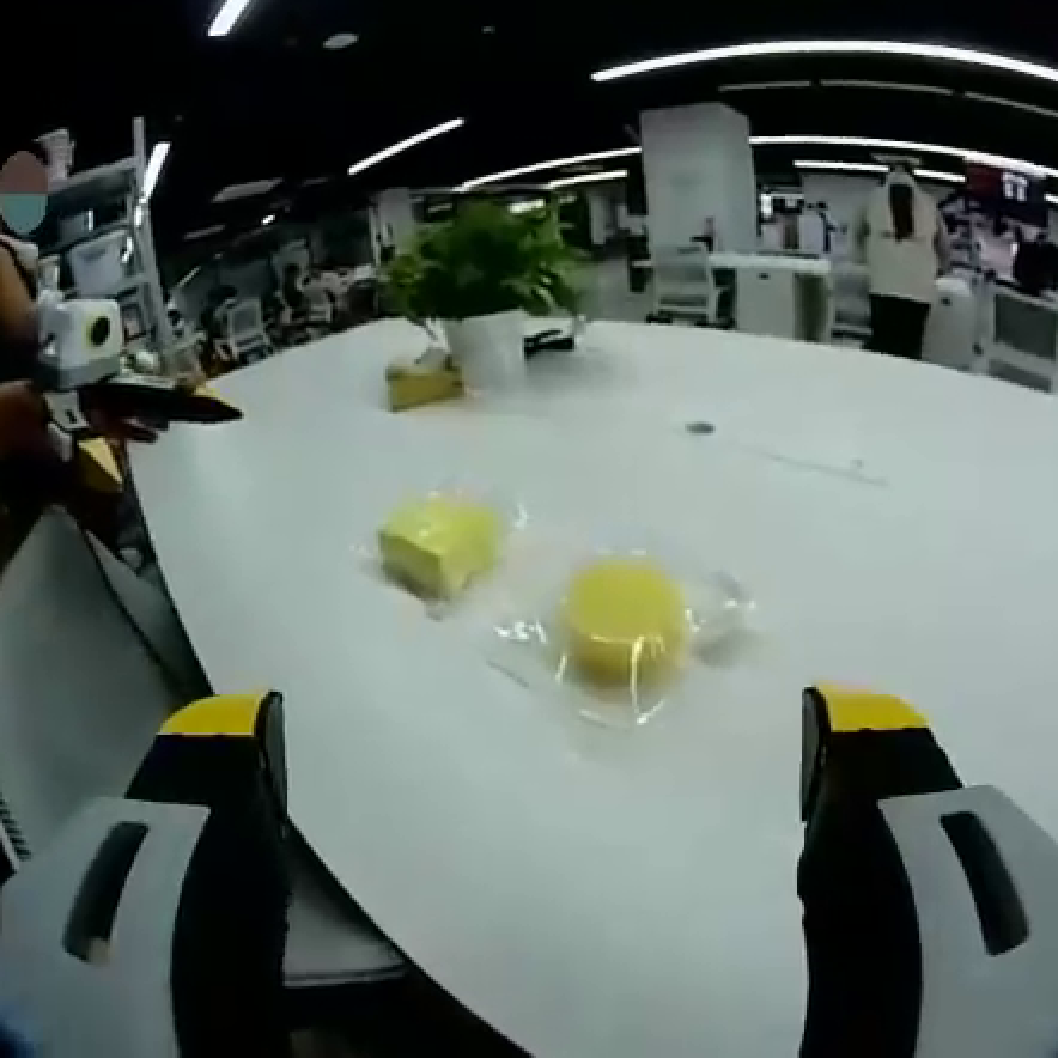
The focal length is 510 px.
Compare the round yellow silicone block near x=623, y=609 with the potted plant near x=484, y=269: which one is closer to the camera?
That would be the round yellow silicone block.
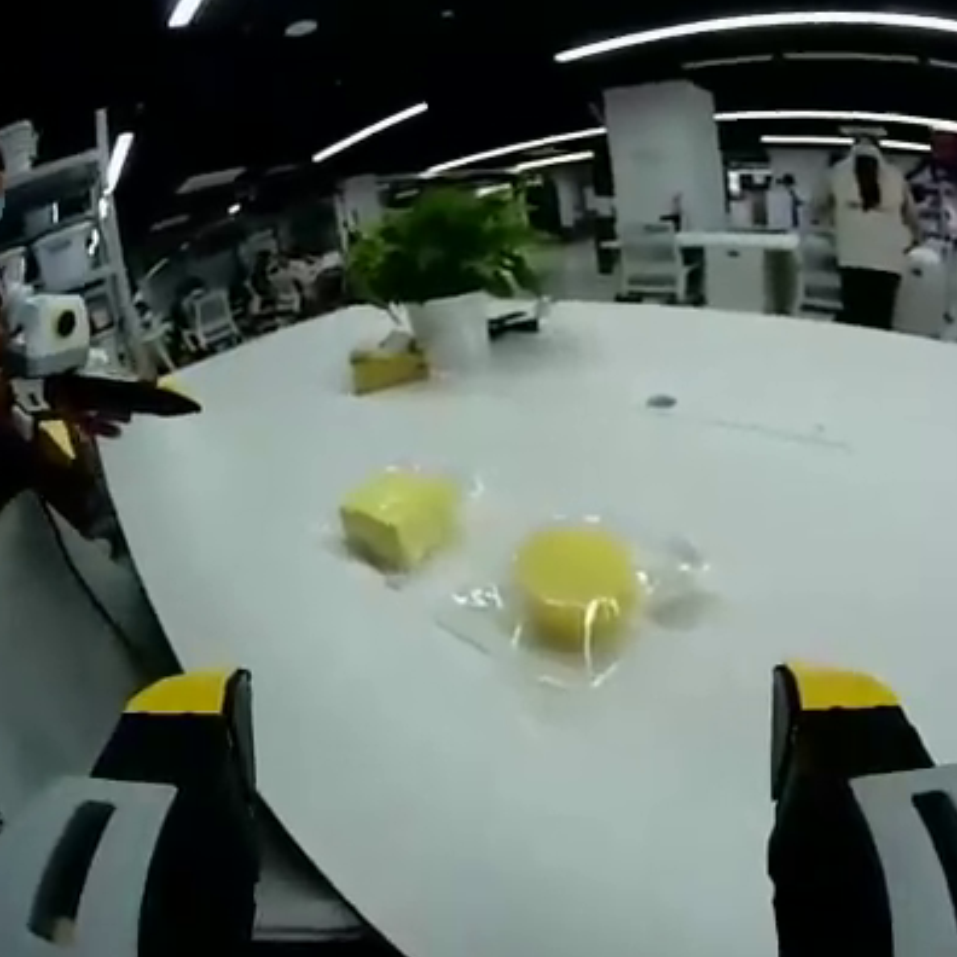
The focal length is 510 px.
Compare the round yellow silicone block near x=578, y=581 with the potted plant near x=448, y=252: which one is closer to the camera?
That would be the round yellow silicone block.
